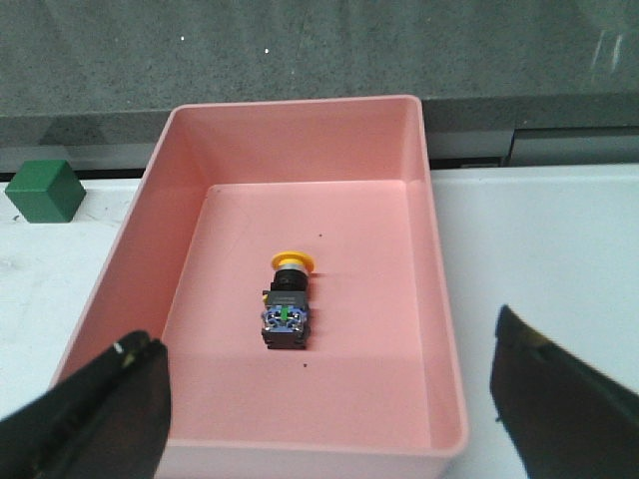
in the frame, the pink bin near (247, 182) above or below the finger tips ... Above
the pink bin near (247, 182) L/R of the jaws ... Left
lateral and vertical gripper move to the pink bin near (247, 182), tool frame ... Left by 0.082 m, down by 0.070 m
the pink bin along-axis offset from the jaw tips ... 0.422 m
